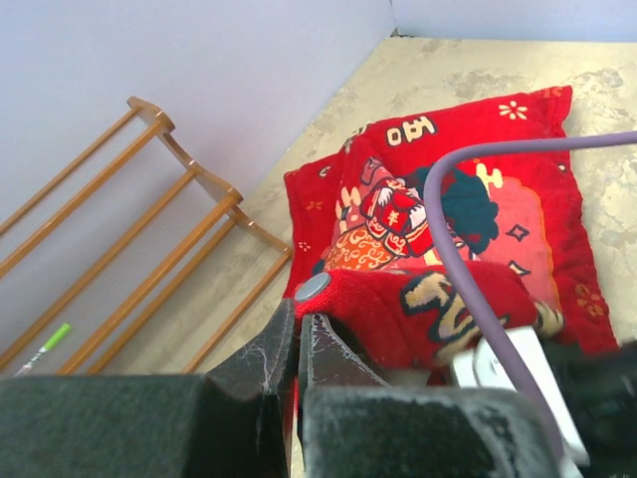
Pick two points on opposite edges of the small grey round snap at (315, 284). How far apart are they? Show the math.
Actual size: about 1.4 cm
Edge pixels: (296, 300), (328, 275)
Size in pixels = sqrt((328 - 296)^2 + (300 - 275)^2) = 41 px
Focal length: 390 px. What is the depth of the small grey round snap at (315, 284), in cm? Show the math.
Distance = focal length * actual size / size in pixels = 390 * 1.4 / 41 = 13.3 cm
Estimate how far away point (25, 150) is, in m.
0.515
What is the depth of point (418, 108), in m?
0.782
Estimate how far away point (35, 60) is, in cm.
49.4
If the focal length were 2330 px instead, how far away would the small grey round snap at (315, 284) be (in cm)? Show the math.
Distance = focal length * actual size / size in pixels = 2330 * 1.4 / 41 = 79.6 cm
